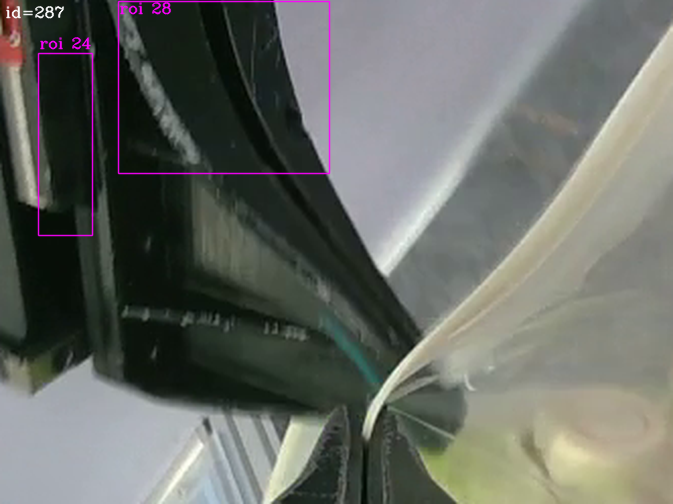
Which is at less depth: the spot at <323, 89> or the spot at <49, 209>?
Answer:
The spot at <49, 209>.
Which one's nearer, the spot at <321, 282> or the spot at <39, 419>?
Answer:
The spot at <321, 282>.
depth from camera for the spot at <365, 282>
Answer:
184 mm.
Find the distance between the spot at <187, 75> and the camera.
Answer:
159 mm.
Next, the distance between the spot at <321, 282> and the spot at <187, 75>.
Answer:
50 mm.
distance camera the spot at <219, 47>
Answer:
166 mm.
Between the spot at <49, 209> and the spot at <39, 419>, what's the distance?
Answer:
577 mm.
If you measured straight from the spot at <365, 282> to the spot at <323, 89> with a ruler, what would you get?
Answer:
464 mm.
